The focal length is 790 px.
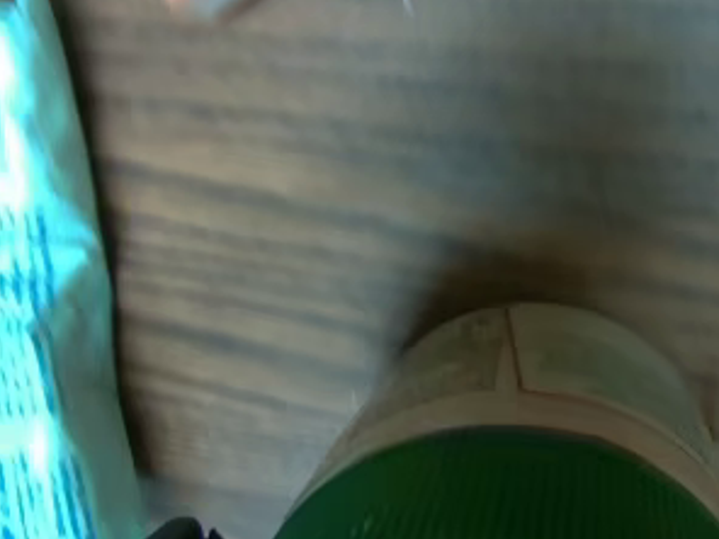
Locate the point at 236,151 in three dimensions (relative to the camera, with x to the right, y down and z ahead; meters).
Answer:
(-0.022, -0.022, 0.158)

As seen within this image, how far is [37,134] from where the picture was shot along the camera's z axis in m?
0.149

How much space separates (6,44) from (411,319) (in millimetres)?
84

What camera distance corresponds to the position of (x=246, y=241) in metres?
0.161

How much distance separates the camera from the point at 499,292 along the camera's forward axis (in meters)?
0.149

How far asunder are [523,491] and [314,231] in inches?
3.58

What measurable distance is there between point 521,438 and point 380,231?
75 mm

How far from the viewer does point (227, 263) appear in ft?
0.536

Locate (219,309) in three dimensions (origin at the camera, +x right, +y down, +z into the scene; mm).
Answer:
(-27, 8, 166)

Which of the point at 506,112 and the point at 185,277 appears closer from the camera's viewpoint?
the point at 506,112

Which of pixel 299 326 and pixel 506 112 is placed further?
pixel 299 326

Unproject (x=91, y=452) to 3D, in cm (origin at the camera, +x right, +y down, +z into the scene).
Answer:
(-4.9, 3.4, 15.8)

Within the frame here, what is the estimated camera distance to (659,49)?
132 mm

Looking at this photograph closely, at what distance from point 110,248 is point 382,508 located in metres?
0.110

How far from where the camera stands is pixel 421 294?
0.504ft

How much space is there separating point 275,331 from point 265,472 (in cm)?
3.1

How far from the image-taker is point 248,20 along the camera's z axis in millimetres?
152

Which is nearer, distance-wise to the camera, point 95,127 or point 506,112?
point 506,112

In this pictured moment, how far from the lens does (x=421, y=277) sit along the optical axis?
0.153 m

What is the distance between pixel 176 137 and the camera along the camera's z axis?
6.31 inches

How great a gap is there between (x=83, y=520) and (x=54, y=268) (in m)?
0.046
